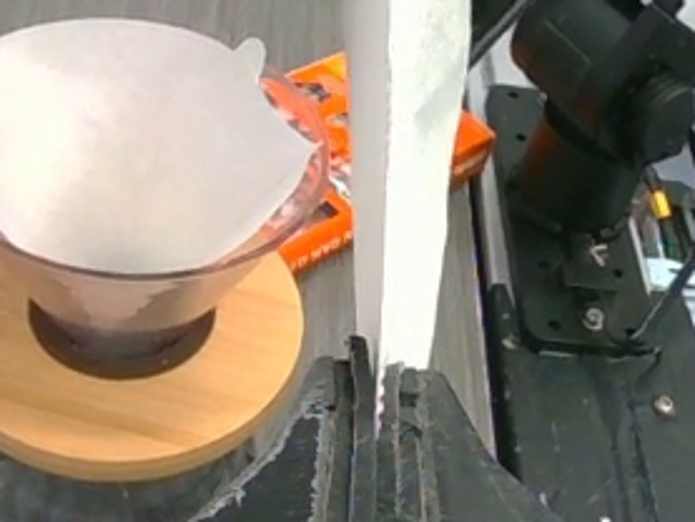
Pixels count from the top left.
Camera-to-pixel [666, 56] range, in centimeters?
47.1 cm

What's the camera's distance to pixel [154, 347], in centimeters?
33.2 cm

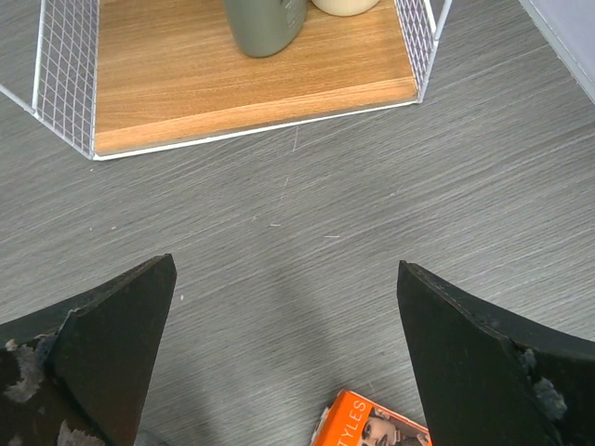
Camera-to-pixel [411, 196] range, in centimeters?
32.7 cm

What's the camera's distance to pixel [10, 307], in centimeters?
33.9 cm

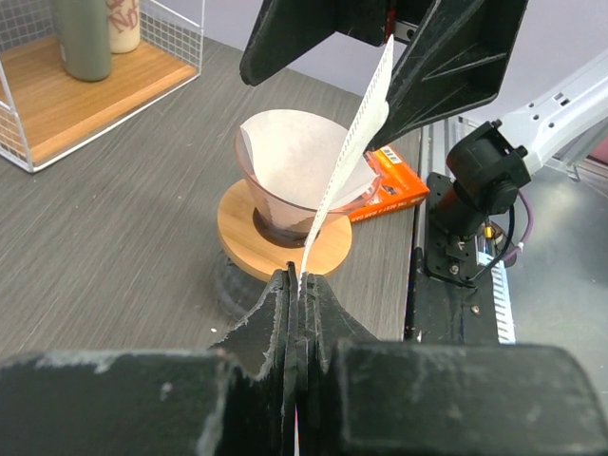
Camera-to-pixel [195, 129] range, in centimeters?
56.9 cm

What's the camera's distance to pixel [441, 48], in centimeters?
17.0 cm

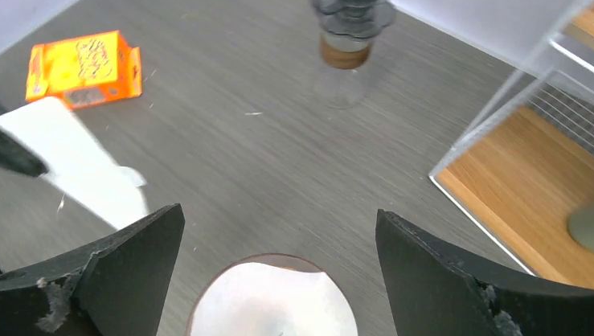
Camera-to-pixel [242, 203] range, in centimeters?
45.8 cm

What's the camera's distance to pixel [165, 79], in centimeters?
55.3 cm

